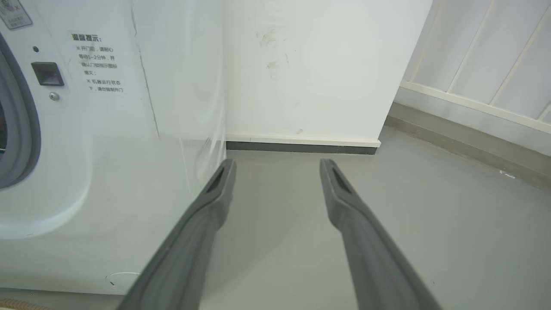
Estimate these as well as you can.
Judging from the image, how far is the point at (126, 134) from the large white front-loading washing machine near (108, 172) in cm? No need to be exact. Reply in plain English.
Looks like 6 cm.

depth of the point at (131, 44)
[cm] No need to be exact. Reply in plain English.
About 17 cm.

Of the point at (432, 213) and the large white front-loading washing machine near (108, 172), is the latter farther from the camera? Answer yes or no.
No.

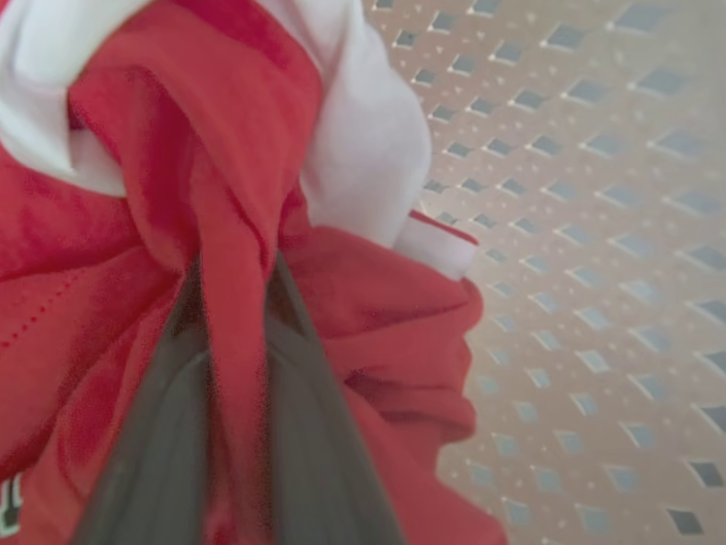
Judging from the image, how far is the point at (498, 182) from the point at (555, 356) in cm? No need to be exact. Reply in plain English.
Looks like 6 cm.

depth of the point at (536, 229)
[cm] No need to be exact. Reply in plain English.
About 17 cm.

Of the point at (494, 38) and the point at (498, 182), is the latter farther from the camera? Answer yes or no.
Yes.

